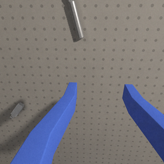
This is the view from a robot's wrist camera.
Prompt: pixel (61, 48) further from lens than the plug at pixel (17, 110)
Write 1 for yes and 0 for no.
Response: 0

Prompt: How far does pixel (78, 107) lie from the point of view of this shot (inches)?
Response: I'd estimate 12.3 in.

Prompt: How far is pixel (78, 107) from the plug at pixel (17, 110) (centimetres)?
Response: ~14.1 cm

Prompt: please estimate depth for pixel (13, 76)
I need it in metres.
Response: Looks like 0.287 m.

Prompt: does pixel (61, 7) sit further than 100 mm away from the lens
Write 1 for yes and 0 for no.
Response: 1

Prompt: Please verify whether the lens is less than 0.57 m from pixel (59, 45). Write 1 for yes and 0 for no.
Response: 1

